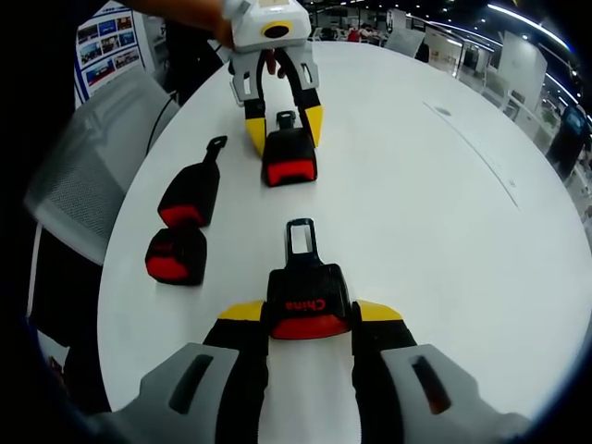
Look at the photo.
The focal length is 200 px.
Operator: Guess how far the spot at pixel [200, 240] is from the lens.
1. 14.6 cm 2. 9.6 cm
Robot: 1. 14.6 cm
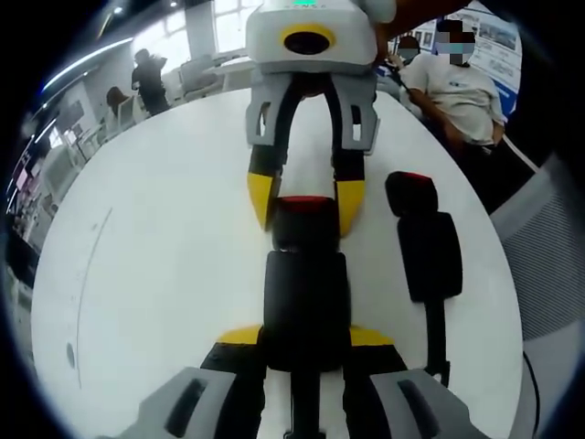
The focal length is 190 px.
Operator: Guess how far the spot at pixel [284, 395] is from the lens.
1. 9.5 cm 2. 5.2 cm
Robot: 1. 9.5 cm
